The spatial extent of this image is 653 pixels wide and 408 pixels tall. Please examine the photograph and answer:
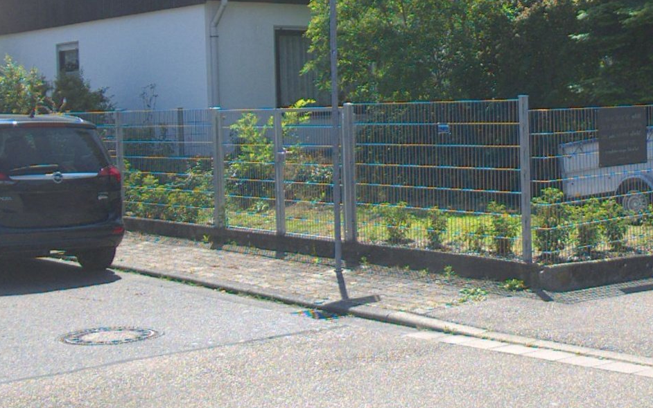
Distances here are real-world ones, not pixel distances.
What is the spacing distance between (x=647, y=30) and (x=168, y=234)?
7.98 metres

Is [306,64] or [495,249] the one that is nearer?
[495,249]

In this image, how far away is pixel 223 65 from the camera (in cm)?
1954

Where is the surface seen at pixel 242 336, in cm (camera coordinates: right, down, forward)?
(-62, 94, 856)

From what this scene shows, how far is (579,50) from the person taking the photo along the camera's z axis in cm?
1716

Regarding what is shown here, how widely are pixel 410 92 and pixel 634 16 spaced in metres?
3.95

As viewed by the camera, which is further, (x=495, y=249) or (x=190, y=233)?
(x=190, y=233)

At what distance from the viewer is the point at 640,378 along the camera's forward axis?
660 cm

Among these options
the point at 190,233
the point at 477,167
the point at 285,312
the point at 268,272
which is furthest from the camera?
the point at 477,167

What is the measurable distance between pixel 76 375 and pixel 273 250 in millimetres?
5678

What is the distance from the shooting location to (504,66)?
1796cm

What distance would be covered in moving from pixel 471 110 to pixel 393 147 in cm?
177

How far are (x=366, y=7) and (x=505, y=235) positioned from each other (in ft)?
27.1

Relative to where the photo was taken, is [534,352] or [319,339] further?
[319,339]

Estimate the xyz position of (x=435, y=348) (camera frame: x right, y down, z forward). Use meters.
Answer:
(0.76, 0.96, 7.80)

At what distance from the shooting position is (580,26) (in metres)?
17.0

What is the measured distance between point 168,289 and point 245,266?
1.07 metres

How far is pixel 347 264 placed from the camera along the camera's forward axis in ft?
37.8

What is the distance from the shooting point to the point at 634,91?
15838mm

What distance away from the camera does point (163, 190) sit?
617 inches

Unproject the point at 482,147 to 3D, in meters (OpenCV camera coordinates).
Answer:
(2.52, -0.87, 17.93)

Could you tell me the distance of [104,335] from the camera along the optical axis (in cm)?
877

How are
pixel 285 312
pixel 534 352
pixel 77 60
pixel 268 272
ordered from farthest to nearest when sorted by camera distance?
1. pixel 77 60
2. pixel 268 272
3. pixel 285 312
4. pixel 534 352
